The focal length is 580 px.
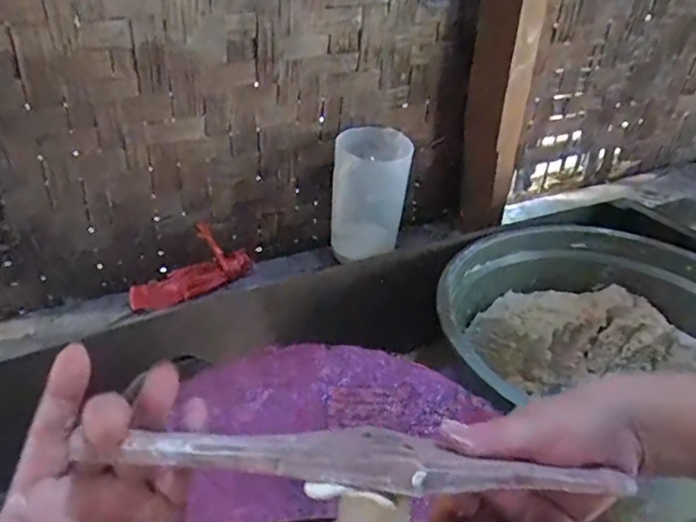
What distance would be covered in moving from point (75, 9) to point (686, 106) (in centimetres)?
105.0

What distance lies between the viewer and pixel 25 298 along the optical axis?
0.777m

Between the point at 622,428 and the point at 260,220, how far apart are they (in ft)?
2.100

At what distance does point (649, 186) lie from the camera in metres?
1.145

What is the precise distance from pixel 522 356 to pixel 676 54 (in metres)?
0.648

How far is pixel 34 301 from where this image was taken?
2.576 feet

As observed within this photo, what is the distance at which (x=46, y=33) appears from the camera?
612 mm

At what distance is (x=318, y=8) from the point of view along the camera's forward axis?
72.9 centimetres

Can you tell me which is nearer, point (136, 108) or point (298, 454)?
point (298, 454)

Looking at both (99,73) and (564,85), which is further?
(564,85)

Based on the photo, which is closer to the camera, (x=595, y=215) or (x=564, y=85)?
(x=595, y=215)

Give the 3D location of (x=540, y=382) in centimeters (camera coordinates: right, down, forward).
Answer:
(26.2, 16.6, 79.6)

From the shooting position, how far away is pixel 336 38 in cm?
75.9

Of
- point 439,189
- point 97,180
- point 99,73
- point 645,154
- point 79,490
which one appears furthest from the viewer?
point 645,154

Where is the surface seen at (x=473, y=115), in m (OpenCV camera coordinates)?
(0.193, -0.224, 0.895)

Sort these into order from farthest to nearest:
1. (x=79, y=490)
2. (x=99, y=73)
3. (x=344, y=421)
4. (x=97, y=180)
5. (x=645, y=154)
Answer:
(x=645, y=154)
(x=97, y=180)
(x=99, y=73)
(x=344, y=421)
(x=79, y=490)

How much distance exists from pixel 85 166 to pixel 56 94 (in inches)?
3.72

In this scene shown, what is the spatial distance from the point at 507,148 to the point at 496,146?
0.018m

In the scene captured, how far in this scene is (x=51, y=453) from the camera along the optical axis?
0.802 feet

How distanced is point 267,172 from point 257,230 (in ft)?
0.309

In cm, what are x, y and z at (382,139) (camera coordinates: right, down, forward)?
(5.1, -17.8, 85.1)

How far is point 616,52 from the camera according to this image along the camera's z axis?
3.359 feet

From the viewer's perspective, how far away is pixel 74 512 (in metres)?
0.246
